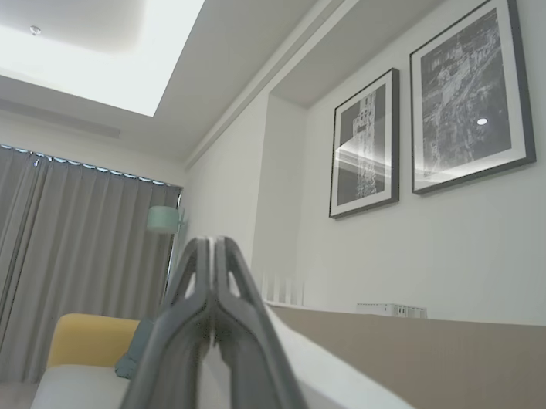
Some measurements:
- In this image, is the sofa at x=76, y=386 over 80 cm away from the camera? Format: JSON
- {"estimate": true}
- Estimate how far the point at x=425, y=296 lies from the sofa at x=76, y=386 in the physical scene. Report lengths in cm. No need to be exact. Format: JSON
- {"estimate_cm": 166}
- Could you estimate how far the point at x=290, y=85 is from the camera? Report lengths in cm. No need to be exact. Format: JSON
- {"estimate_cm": 227}
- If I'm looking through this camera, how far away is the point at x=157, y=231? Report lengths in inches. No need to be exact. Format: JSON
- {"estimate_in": 128}
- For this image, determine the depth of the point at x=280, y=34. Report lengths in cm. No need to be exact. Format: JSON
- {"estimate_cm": 224}
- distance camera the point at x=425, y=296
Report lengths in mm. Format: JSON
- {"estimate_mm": 1393}
